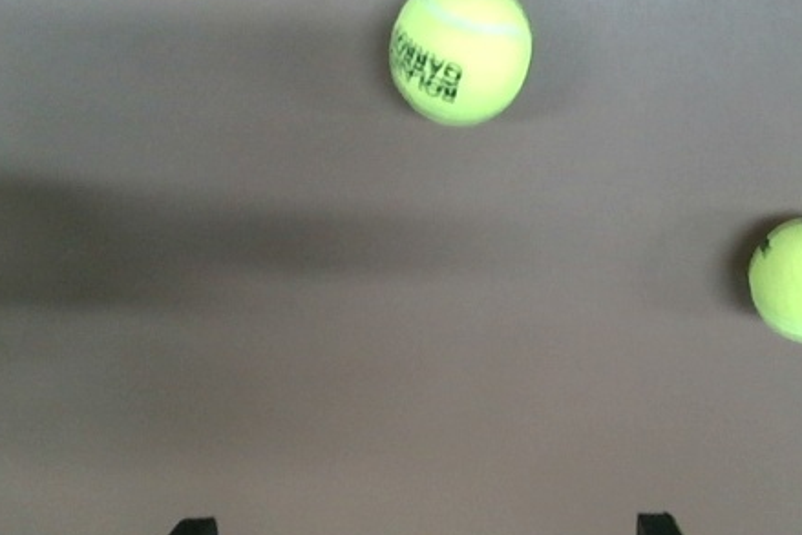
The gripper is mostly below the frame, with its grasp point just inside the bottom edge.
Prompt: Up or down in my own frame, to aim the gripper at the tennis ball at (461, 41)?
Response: up

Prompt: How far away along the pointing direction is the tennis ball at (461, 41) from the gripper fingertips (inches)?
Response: 6.6

